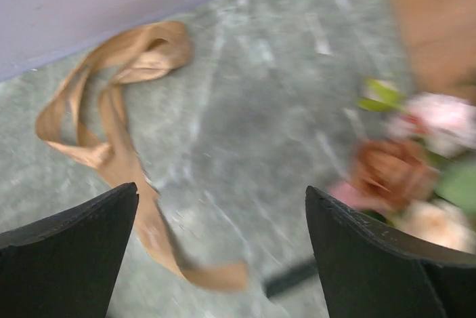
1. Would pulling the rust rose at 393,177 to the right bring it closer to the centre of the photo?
no
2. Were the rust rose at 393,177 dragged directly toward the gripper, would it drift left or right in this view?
left
